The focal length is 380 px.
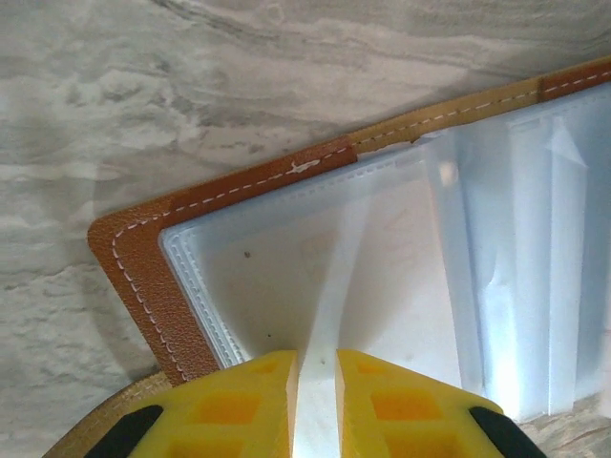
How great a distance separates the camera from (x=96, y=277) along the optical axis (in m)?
0.081

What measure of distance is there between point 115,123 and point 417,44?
6.4 cm

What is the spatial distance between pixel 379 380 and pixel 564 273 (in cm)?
6.8

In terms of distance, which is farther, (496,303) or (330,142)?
(496,303)

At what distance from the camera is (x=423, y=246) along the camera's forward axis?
9.0cm

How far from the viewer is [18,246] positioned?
75 millimetres

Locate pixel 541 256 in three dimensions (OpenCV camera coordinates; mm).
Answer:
(62, 7, 100)

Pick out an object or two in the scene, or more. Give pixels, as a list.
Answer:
- clear sleeve leaf [348,277]

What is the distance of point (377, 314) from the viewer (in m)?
0.094

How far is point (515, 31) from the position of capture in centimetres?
8.3

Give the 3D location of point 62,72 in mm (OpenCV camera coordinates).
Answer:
(-44, -28, 66)

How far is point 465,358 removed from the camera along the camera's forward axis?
0.107 metres

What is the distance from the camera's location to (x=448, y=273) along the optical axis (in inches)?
3.71

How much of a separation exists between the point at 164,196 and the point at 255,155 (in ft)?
0.068

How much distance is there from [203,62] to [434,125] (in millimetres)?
51

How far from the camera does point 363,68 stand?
0.078 meters
